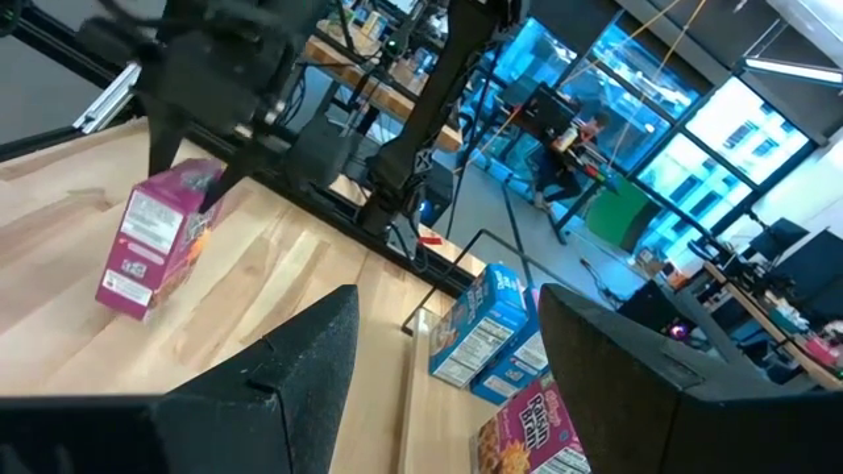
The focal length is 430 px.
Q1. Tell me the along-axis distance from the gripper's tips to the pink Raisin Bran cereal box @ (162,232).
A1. 19.6 cm

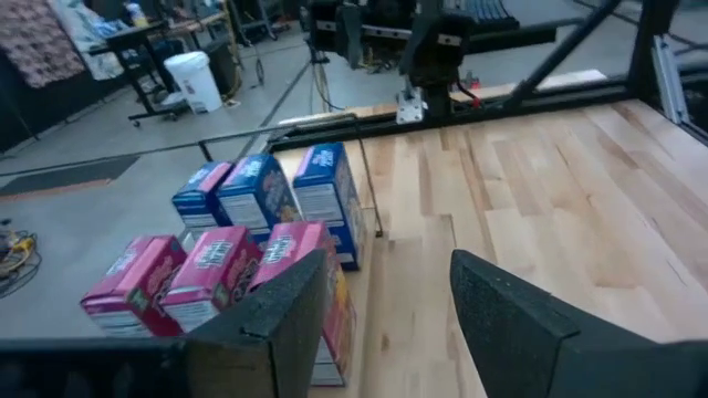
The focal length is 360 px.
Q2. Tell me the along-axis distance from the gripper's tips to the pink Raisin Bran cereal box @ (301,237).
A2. 14.1 cm

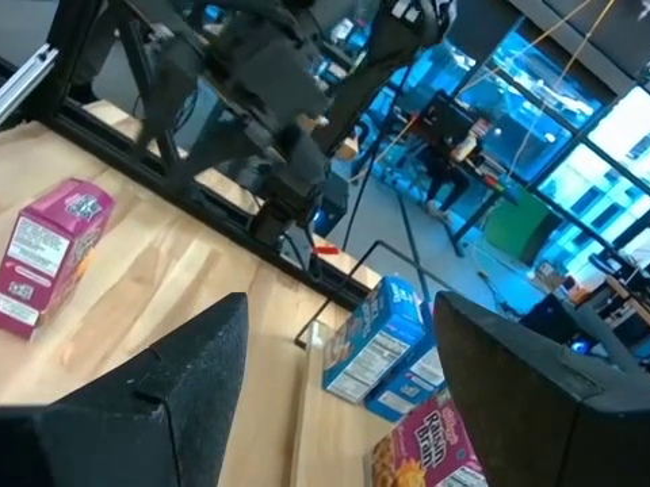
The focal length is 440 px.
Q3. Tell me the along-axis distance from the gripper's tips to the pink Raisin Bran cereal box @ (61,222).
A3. 20.8 cm

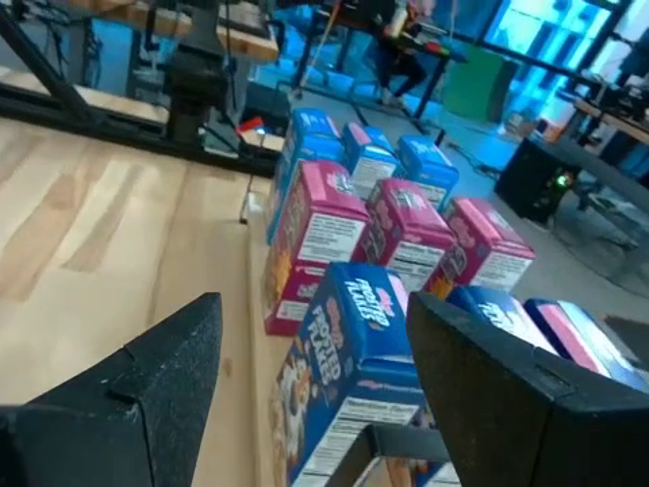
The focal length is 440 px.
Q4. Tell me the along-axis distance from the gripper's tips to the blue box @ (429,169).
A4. 32.9 cm

